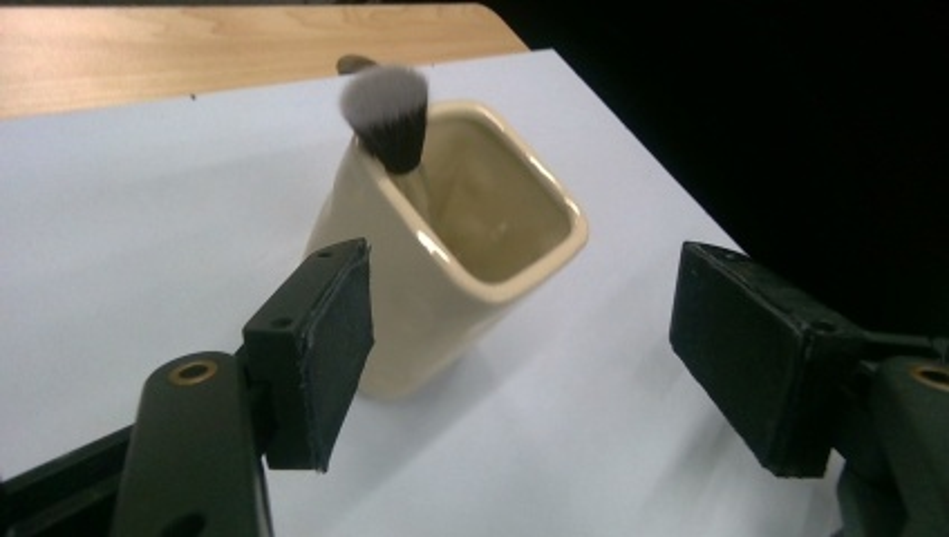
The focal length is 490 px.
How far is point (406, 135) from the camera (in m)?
0.15
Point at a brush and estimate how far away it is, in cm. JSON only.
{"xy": [383, 104], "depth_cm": 14.9}
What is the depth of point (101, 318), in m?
0.20
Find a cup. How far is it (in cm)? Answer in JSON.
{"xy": [480, 218], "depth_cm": 23.7}
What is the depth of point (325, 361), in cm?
7.9
